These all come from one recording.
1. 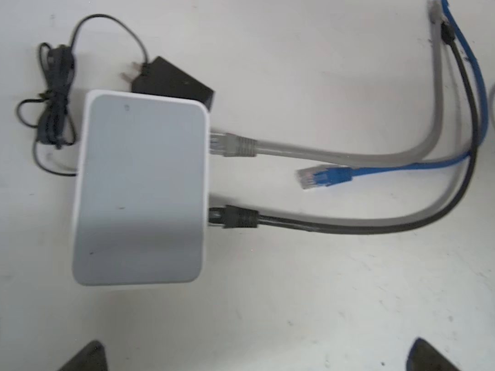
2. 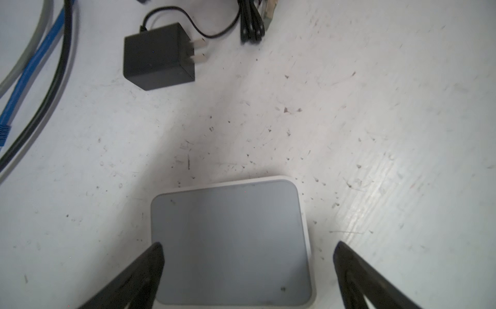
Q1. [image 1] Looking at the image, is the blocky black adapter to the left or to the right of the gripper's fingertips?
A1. Left.

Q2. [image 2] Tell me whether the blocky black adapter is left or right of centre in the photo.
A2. Left.

